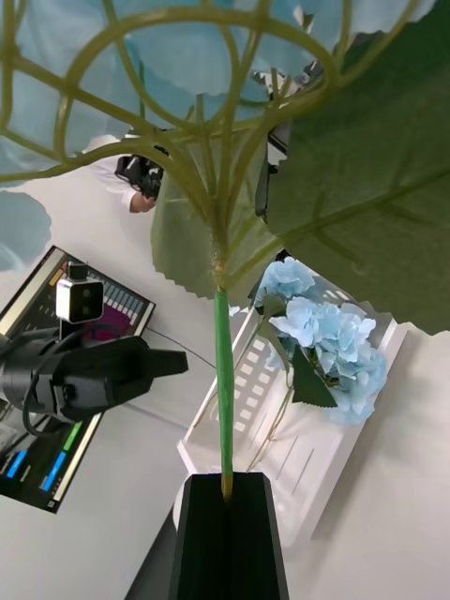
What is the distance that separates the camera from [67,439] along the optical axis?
1582 millimetres

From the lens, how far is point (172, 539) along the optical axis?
2.094 metres

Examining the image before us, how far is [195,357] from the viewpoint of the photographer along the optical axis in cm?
216.7

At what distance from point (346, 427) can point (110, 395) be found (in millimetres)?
292

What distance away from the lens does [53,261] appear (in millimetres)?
1793

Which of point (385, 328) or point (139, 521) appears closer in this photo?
point (385, 328)

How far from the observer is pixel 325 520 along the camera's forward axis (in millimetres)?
457

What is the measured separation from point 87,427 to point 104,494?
0.668m

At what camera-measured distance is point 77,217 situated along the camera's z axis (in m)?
1.872

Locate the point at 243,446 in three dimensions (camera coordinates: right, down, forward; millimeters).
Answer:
(42, 264, 666)

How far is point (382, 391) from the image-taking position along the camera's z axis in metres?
0.481

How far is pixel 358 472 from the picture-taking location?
1.478ft

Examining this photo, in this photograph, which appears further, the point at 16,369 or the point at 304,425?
the point at 304,425

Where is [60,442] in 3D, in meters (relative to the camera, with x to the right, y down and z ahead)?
(-0.681, 0.605, 1.560)

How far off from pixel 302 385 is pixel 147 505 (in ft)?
7.021

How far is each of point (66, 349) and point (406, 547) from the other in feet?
1.270

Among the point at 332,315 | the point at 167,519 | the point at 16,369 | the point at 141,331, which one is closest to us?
the point at 16,369
